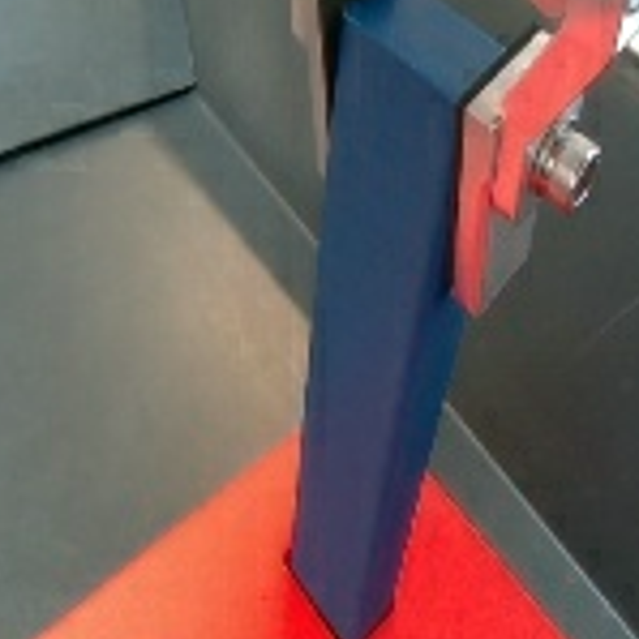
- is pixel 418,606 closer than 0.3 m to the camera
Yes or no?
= yes
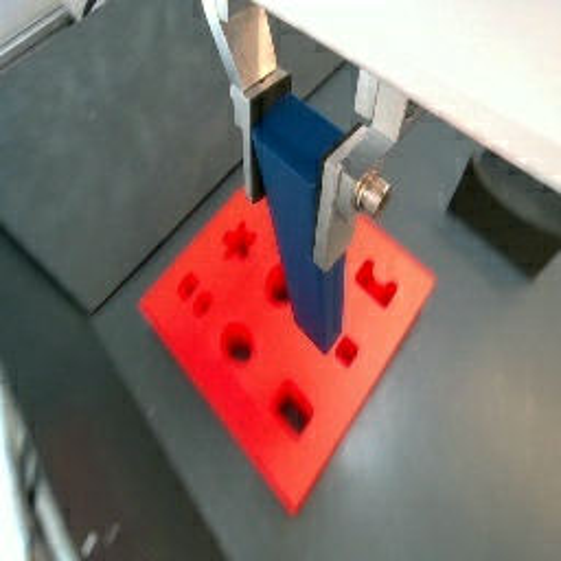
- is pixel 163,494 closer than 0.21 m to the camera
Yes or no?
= no
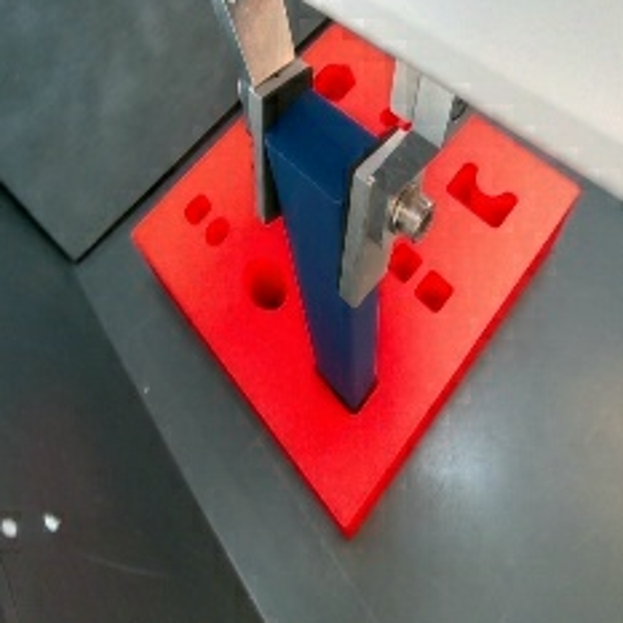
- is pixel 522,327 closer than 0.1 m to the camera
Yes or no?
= no
